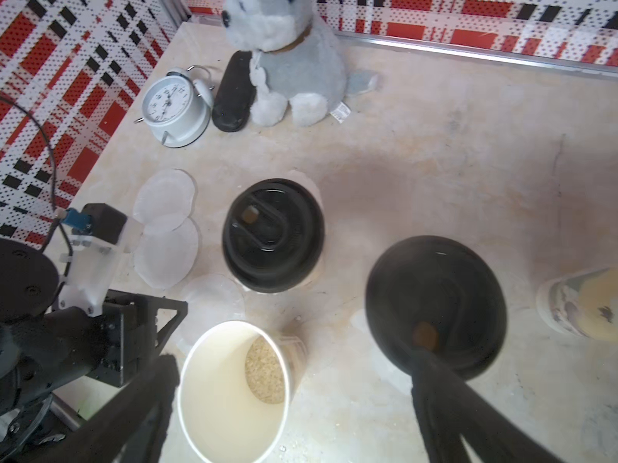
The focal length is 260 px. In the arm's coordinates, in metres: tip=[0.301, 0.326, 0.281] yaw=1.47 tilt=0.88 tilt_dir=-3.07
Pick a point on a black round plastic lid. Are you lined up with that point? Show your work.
Black round plastic lid: pixel (433, 290)
Where the gripper would land if lowered straight down: (333, 353)
Offset right in the image ≈ 0.077 m
Offset up in the image ≈ 0.040 m
Image right, in the arm's axes = (cos(yaw), sin(yaw)) = (cos(1.47), sin(1.47)) = (0.101, 0.995)
Image up, in the arm's axes = (-sin(yaw), cos(yaw)) = (-0.995, 0.101)
Move = offset right · image right + offset up · image up = 0.077 · (0.101, 0.995) + 0.040 · (-0.995, 0.101) = (-0.032, 0.081) m
New position = tip + move = (0.301, 0.326) + (-0.032, 0.081) = (0.269, 0.407) m
Length of the move = √((-0.032)² + 0.081²) = 0.087 m
Lined up (within 0.02 m)? 0.087 ≥ 0.02, so no
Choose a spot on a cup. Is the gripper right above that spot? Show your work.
Cup: pixel (232, 426)
Where the gripper would land if lowered straight down: (333, 353)
Offset right in the image ≈ -0.081 m
Offset up in the image ≈ -0.051 m
Image right, in the arm's axes = (cos(yaw), sin(yaw)) = (cos(1.47), sin(1.47)) = (0.101, 0.995)
Image up, in the arm's axes = (-sin(yaw), cos(yaw)) = (-0.995, 0.101)
Move = offset right · image right + offset up · image up = -0.081 · (0.101, 0.995) + (-0.051) · (-0.995, 0.101) = (0.043, -0.086) m
New position = tip + move = (0.301, 0.326) + (0.043, -0.086) = (0.344, 0.240) m
Length of the move = √(0.043² + (-0.086)²) = 0.096 m
Lined up (within 0.02 m)? 0.096 ≥ 0.02, so no
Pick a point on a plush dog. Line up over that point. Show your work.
Plush dog: pixel (297, 66)
Where the gripper would land if lowered straight down: (333, 353)
Offset right in the image ≈ -0.024 m
Offset up in the image ≈ 0.345 m
Image right, in the arm's axes = (cos(yaw), sin(yaw)) = (cos(1.47), sin(1.47)) = (0.101, 0.995)
Image up, in the arm's axes = (-sin(yaw), cos(yaw)) = (-0.995, 0.101)
Move = offset right · image right + offset up · image up = -0.024 · (0.101, 0.995) + 0.345 · (-0.995, 0.101) = (-0.346, 0.011) m
New position = tip + move = (0.301, 0.326) + (-0.346, 0.011) = (-0.045, 0.337) m
Length of the move = √((-0.346)² + 0.011²) = 0.346 m
Lined up already (within 0.02 m)? 0.346 ≥ 0.02, so no
